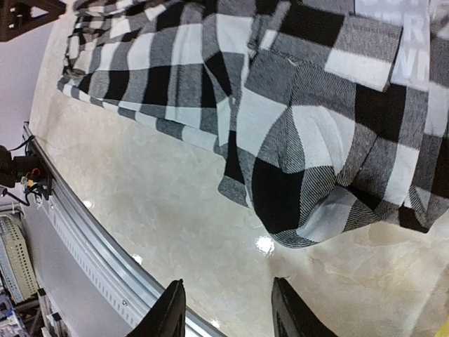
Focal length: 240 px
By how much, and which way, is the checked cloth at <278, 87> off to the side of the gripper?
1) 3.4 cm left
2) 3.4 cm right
2)
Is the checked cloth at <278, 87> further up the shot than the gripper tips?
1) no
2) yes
2)
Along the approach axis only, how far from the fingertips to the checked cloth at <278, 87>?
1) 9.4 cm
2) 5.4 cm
1)
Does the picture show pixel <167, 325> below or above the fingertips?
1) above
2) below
2)
